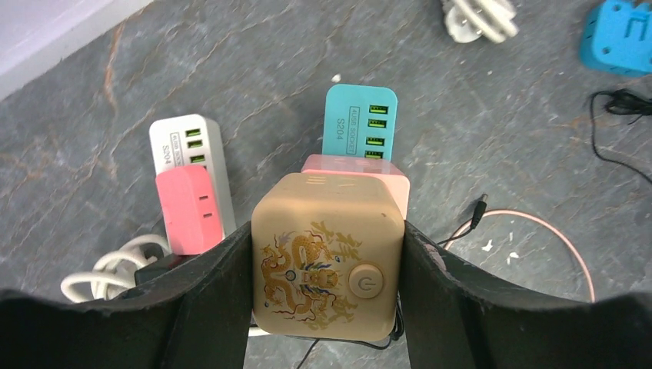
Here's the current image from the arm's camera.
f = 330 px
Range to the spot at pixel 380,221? Maybe 117 mm.
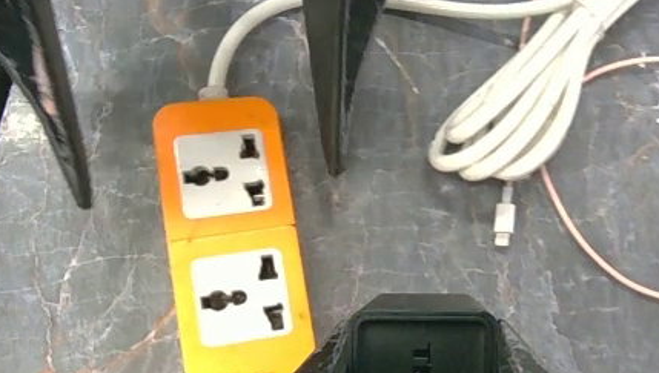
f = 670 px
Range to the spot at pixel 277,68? Maybe 319 mm.
